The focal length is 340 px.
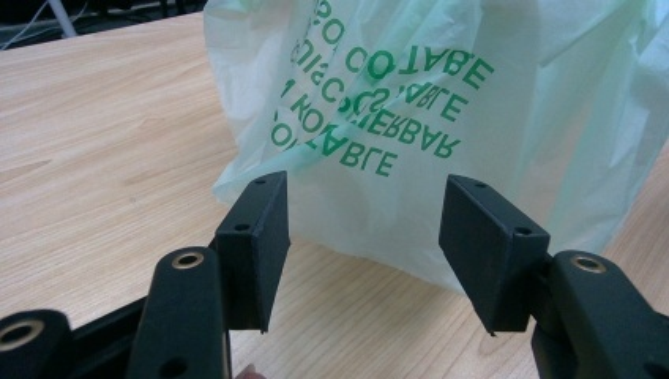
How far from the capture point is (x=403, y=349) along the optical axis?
0.580 feet

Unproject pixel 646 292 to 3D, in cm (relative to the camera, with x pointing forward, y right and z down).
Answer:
(20.8, 19.1, 6.3)

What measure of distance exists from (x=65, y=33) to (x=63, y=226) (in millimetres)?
1701

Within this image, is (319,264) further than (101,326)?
Yes

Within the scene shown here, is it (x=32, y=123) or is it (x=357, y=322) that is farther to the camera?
(x=32, y=123)

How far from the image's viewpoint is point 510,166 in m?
0.154

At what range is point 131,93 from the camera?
0.309m

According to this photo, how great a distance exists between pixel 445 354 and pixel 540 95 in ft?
0.434

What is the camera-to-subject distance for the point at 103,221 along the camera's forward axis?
215 mm

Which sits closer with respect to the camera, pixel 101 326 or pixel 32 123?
pixel 101 326

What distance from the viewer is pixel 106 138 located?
0.876 ft

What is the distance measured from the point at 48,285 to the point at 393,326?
7.48 inches

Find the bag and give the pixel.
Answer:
[411, 135]

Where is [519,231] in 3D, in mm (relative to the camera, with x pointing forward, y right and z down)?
(77, 42, 9)

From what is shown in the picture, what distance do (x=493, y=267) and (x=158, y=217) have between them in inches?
8.12

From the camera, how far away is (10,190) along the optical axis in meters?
0.226

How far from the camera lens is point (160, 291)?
6.1 centimetres

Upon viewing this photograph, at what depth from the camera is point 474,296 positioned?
9.0cm
